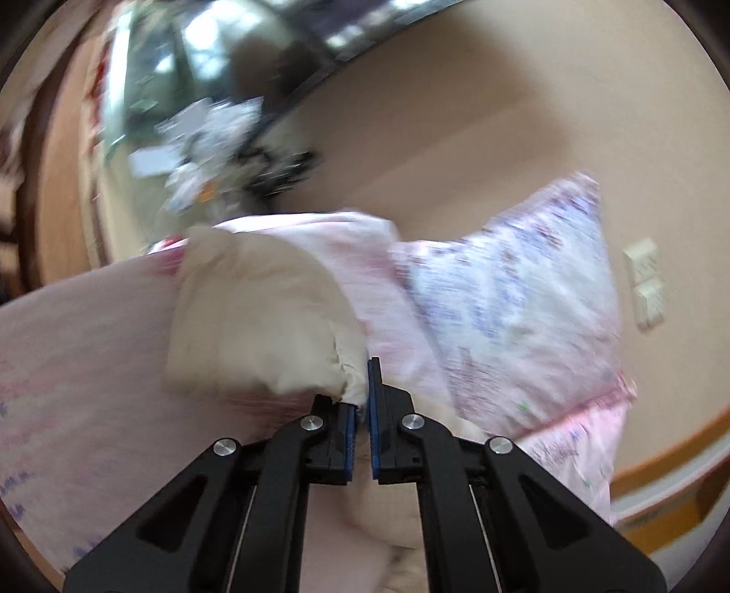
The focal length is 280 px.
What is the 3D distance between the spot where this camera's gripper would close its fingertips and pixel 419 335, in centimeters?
28.9

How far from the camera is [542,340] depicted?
384 millimetres

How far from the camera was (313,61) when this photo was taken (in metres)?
0.363

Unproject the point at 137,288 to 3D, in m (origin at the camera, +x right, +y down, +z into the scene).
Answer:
(-0.117, -0.004, 0.111)

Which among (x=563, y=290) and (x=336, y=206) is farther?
(x=336, y=206)

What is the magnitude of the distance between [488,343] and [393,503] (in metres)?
0.303

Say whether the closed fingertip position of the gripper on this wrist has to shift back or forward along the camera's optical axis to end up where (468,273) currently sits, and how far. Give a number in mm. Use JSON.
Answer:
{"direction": "forward", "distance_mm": 273}

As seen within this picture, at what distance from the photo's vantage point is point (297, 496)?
0.052 meters

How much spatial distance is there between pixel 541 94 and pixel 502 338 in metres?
0.467

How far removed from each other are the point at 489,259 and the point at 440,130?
0.267m

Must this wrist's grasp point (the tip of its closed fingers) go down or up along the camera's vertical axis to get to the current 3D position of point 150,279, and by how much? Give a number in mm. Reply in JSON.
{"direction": "up", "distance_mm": 44}

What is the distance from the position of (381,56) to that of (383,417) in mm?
625

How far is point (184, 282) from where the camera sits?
12.7cm

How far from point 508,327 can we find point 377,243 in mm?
236

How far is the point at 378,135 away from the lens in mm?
494

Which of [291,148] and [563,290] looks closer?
[563,290]

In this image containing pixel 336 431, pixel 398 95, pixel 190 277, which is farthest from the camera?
pixel 398 95

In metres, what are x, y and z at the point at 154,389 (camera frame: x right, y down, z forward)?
(-0.100, 0.044, 0.103)

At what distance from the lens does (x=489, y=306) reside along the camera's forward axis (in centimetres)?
39.4

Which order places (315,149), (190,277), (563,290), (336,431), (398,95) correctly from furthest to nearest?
(315,149) → (398,95) → (563,290) → (190,277) → (336,431)

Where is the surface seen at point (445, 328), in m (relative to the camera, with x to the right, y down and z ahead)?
(0.125, 0.049, 0.416)

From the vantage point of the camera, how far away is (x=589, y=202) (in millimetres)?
355

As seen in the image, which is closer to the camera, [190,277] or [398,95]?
[190,277]

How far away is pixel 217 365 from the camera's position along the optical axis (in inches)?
4.58

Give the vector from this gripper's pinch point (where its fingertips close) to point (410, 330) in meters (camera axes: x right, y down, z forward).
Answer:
(0.067, 0.012, 0.260)

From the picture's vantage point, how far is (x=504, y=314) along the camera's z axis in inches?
15.35

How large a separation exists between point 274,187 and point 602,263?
668 mm
